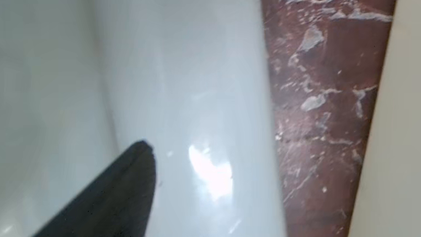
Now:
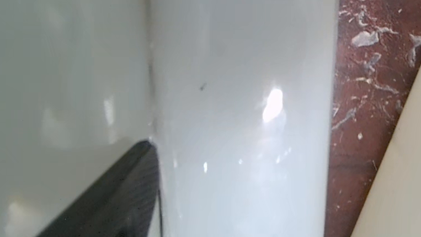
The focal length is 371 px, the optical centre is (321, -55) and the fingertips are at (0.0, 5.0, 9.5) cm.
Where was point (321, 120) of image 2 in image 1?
[270, 188]
